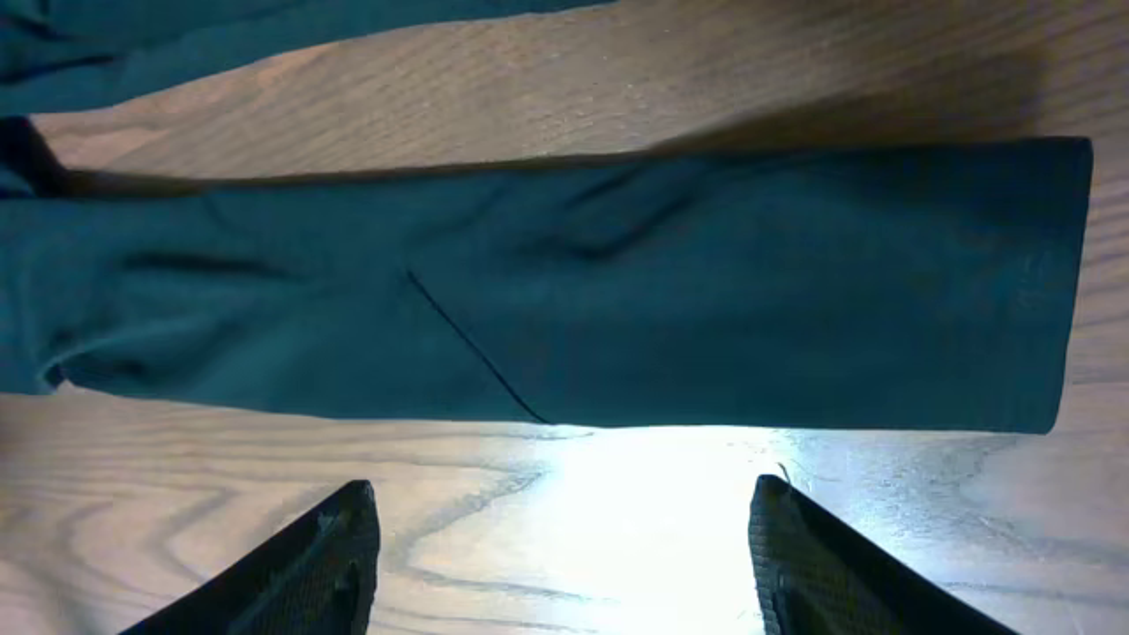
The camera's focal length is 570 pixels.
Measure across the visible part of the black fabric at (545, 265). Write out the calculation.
Actual span ≈ 8.5 cm
Edge pixels: (545, 170), (545, 420)
Span in pixels = 420 - 170 = 250 px
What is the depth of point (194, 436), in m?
0.312
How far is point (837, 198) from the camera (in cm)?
14.9
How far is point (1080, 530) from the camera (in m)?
0.168
